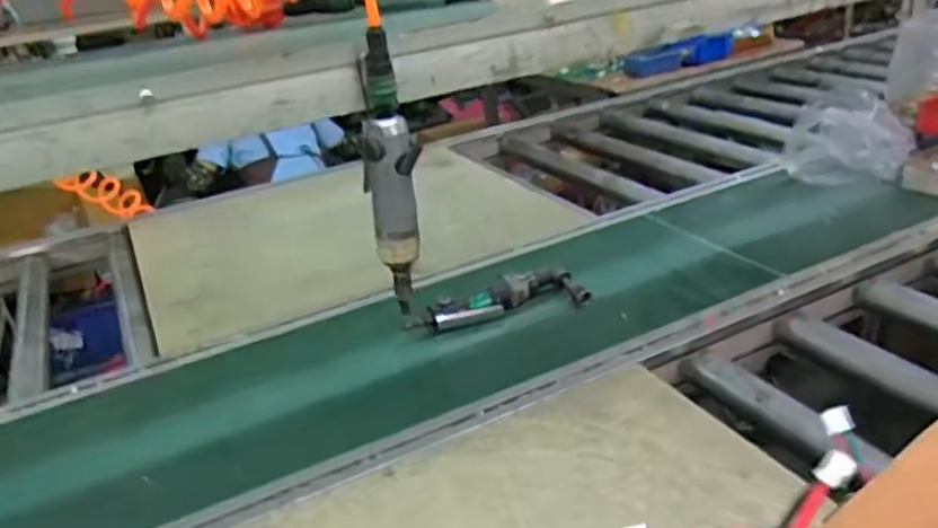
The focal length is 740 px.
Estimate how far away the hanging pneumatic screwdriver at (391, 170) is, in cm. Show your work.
Opposite edges: (369, 27), (410, 314)
Actual size across the line of sight ≈ 26.5 cm
Apparent size = √((410 − 369)² + (314 − 27)²) = 290 px
Distance = focal length × actual size ÷ apparent size = 740 × 26.5 ÷ 290 = 67.6 cm
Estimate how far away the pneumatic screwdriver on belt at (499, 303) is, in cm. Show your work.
Opposite edges: (428, 321), (591, 293)
Actual size across the line of sight ≈ 22.4 cm
Apparent size = √((591 − 428)² + (321 − 293)²) = 165 px
Distance = focal length × actual size ÷ apparent size = 740 × 22.4 ÷ 165 = 100.5 cm
